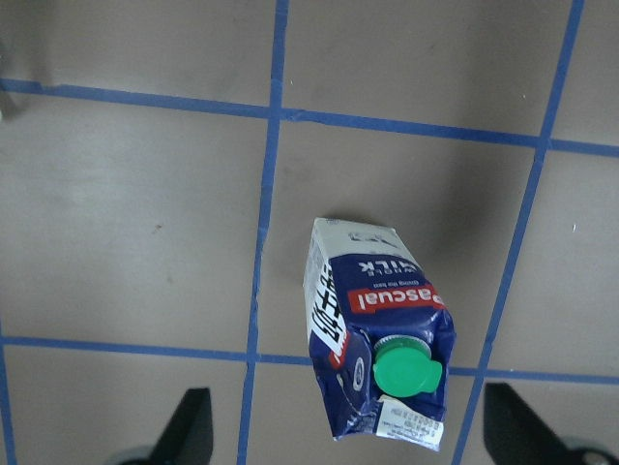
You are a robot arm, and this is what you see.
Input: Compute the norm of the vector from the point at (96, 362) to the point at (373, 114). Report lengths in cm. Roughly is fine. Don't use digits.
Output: Thirty-six centimetres
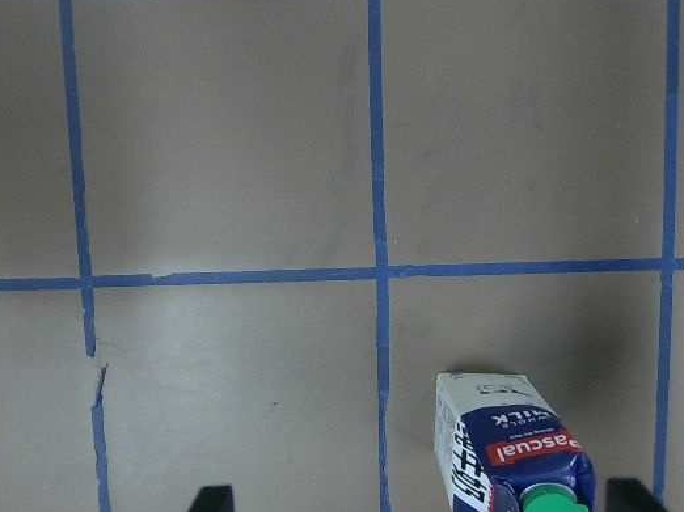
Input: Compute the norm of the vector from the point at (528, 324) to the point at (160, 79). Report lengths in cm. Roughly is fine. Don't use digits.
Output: Thirty-six centimetres
